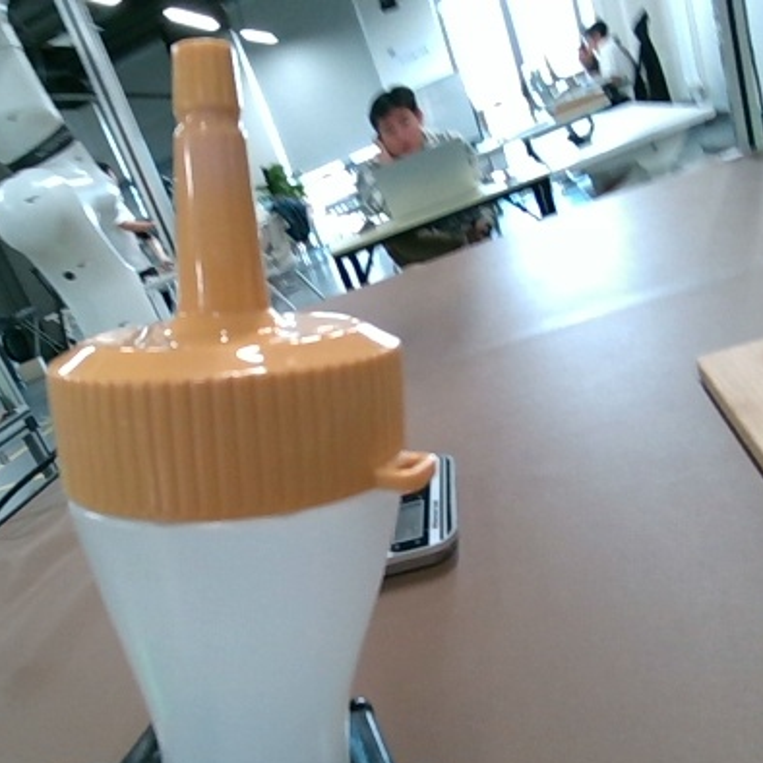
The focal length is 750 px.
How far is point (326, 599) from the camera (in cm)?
10.1
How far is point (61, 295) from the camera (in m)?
1.039
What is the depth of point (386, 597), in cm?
48.7
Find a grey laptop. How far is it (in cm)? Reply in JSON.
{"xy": [440, 175], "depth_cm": 253.1}
